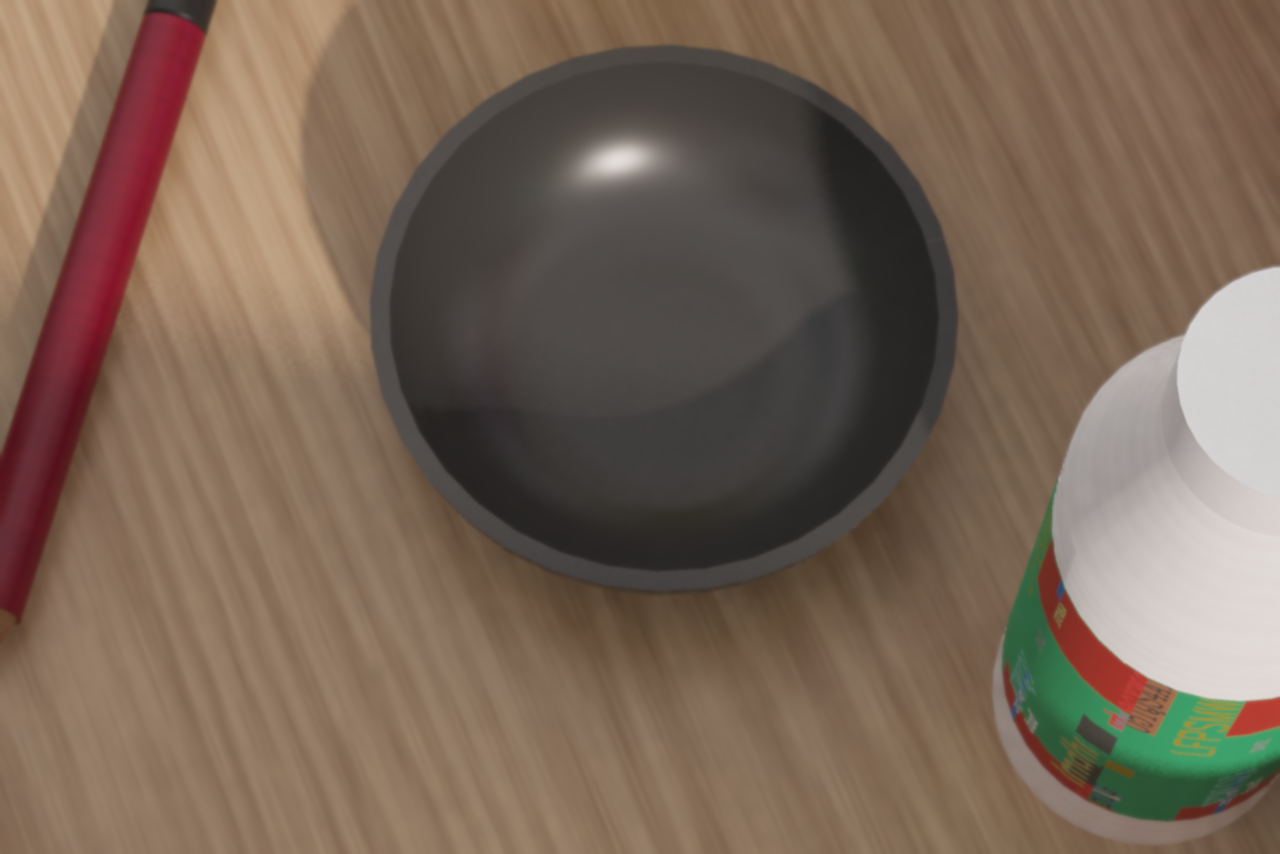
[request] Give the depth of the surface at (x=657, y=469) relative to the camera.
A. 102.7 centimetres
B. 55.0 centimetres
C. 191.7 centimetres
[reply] B
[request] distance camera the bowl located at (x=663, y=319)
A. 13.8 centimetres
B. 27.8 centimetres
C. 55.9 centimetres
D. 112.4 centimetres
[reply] C
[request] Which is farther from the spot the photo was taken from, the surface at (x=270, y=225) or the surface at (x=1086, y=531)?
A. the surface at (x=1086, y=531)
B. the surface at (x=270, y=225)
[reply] B
